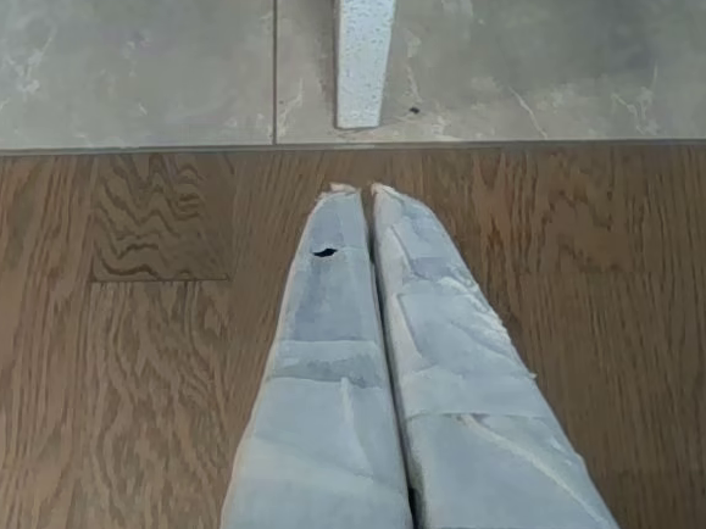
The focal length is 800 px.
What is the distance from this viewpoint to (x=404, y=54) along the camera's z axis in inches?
31.95

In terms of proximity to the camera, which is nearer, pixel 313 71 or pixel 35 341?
pixel 35 341

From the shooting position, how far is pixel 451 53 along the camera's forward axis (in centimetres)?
81.4

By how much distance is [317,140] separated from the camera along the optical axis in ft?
2.555

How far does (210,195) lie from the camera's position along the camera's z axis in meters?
0.755

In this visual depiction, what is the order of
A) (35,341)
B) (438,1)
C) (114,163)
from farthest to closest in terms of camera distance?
1. (438,1)
2. (114,163)
3. (35,341)

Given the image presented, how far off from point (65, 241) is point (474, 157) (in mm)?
402

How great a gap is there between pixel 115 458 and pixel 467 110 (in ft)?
1.537

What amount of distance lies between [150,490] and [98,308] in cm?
17.1

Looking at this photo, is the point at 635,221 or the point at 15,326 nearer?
the point at 15,326

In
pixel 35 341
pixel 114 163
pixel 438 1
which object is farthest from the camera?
pixel 438 1

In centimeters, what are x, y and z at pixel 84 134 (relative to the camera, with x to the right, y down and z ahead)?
(-26.9, -12.9, 77.0)

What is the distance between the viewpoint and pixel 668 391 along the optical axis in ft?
2.349

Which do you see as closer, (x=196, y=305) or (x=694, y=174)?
(x=196, y=305)

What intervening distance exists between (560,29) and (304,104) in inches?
10.86

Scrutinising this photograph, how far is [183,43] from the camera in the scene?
0.809m

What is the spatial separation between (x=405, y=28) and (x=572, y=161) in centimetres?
21.7

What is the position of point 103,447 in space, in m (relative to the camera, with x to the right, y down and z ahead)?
(-0.219, 0.160, 0.676)

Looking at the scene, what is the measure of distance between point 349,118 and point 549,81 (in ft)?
0.692

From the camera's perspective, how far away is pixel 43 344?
702 millimetres

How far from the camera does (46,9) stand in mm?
815

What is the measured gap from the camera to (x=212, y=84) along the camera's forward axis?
0.794 metres

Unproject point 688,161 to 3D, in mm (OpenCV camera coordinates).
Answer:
(321, -99, 785)
